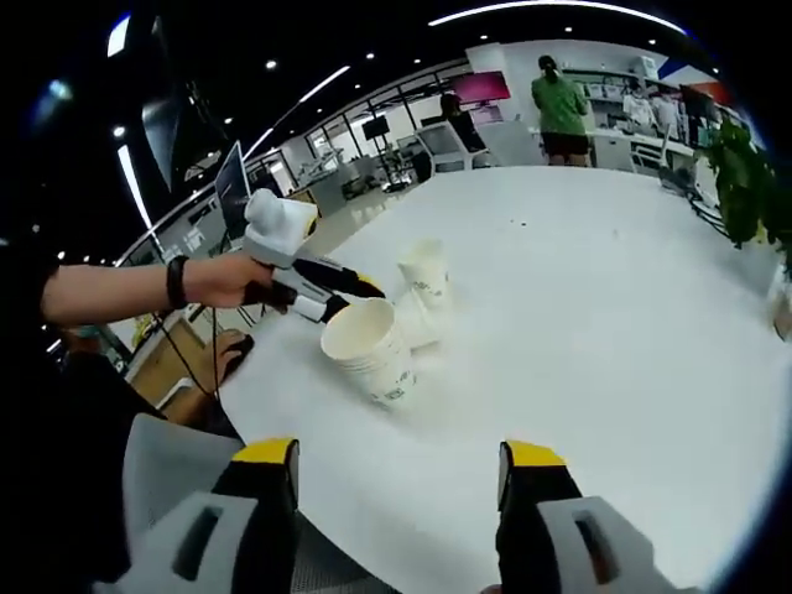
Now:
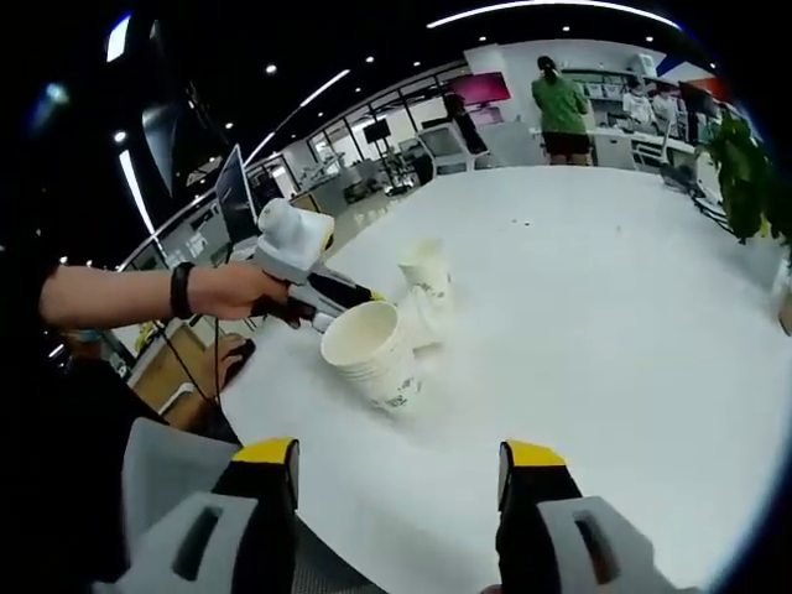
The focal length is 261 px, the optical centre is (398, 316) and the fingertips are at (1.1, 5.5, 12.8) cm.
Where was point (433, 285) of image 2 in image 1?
[431, 283]
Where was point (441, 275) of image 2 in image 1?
[439, 274]
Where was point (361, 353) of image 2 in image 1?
[361, 348]
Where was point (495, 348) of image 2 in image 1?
[492, 347]
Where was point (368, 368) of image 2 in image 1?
[366, 362]
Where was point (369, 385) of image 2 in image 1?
[367, 378]
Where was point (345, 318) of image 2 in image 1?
[345, 314]
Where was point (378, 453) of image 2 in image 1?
[377, 450]
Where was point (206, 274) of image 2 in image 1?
[200, 265]
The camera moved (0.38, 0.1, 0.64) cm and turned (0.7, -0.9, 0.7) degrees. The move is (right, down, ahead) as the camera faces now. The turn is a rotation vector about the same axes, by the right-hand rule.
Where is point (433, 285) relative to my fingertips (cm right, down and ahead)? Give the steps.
In image 1: (431, 283)
Lens distortion: small
Corrected for the turn = (431, 283) rotated by (-0.7, 0.9, -0.7) degrees = (435, 286)
Disparity in x = 435 − 433 = 2 px, too small to triangulate
Depth ≈ 34.4 cm
Right of the camera ≈ 4.8 cm
Down from the camera ≈ -4.1 cm
Offset = (right, down, depth) − fingertips = (4.8, -4.1, 34.4) − (1.1, 5.5, 12.8) = (3.7, -9.6, 21.6) cm
Between the fingers? no
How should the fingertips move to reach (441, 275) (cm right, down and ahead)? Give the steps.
In image 1: (439, 274)
Lens distortion: small
Corrected for the turn = (439, 274) rotated by (-0.7, 0.9, -0.7) degrees = (443, 277)
Disparity in x = 443 − 441 = 2 px, too small to triangulate
Depth ≈ 33.9 cm
Right of the camera = (x − centre x) × depth / focal length = (441 − 398) × 33.9 / 261 = 5.6 cm
Down from the camera = (y − centre y) × depth / focal length = (275 − 316) × 33.9 / 261 = -5.3 cm
Offset = (right, down, depth) − fingertips = (5.6, -5.3, 33.9) − (1.1, 5.5, 12.8) = (4.5, -10.8, 21.1) cm
Between the fingers? no
